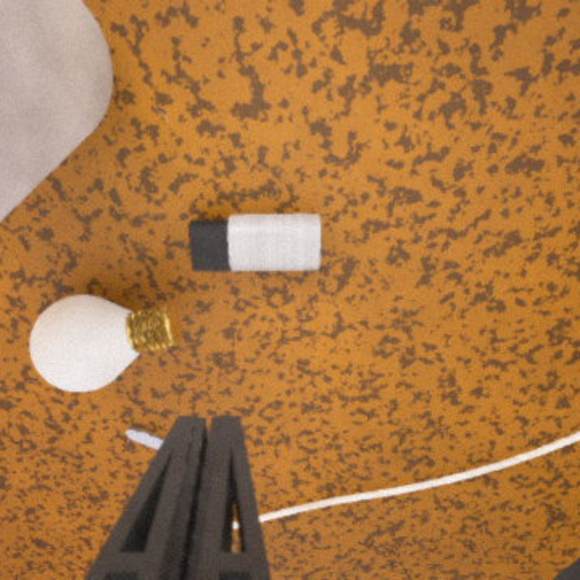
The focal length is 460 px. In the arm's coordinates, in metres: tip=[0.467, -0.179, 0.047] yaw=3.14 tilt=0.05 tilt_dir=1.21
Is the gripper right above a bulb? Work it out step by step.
Bulb: pixel (97, 340)
Where the gripper would land: (242, 238)
Error right in the picture ≈ -0.055 m
Error up in the picture ≈ -0.033 m
Picture right, in the arm's axes = (cos(yaw), sin(yaw)) = (cos(3.14), sin(3.14)) = (-1.000, 0.002)
Picture up, in the arm's axes = (-sin(yaw), cos(yaw)) = (-0.002, -1.000)
Move = error right × picture right + error up × picture up = -0.055 × (-1.000, 0.002) + (-0.033) × (-0.002, -1.000) = (0.055, 0.033) m
Target = tip + move = (0.467, -0.179) + (0.055, 0.033) = (0.522, -0.146) m
Length of the move = √(0.055² + 0.033²) = 0.064 m
Lined up (within 0.02 m)? 0.064 ≥ 0.02, so no
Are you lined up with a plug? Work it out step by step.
Plug: pixel (256, 242)
Where the gripper would land: (242, 238)
Error right in the picture ≈ 0.005 m
Error up in the picture ≈ -0.002 m
Picture right, in the arm's axes = (cos(yaw), sin(yaw)) = (cos(3.14), sin(3.14)) = (-1.000, 0.002)
Picture up, in the arm's axes = (-sin(yaw), cos(yaw)) = (-0.002, -1.000)
Move = error right × picture right + error up × picture up = 0.005 × (-1.000, 0.002) + (-0.002) × (-0.002, -1.000) = (-0.005, 0.002) m
Target = tip + move = (0.467, -0.179) + (-0.005, 0.002) = (0.462, -0.177) m
Length of the move = √((-0.005)² + 0.002²) = 0.005 m
Lined up (within 0.02 m)? 0.005 < 0.02, so yes
